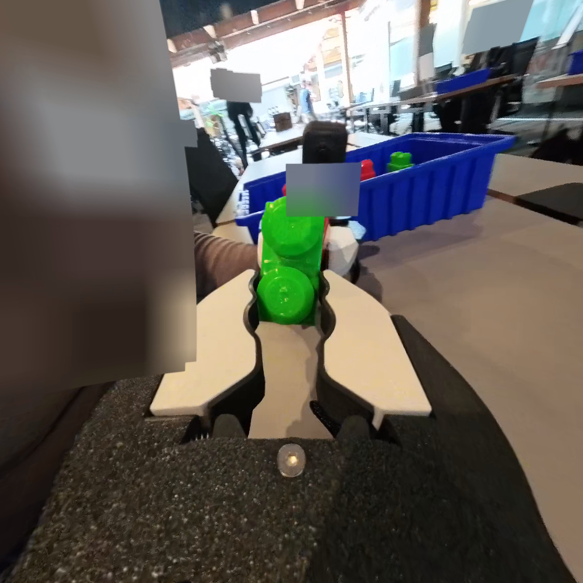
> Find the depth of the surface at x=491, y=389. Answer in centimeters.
Roughly 18.6 cm.
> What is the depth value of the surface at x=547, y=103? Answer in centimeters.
Maybe 366.6 cm.
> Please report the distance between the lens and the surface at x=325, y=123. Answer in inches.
I'd say 9.1 in.
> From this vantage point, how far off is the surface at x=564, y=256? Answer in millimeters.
Somewhere near 278 mm.
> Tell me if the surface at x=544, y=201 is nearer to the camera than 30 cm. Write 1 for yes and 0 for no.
0
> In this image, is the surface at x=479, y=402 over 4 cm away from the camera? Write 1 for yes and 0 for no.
1
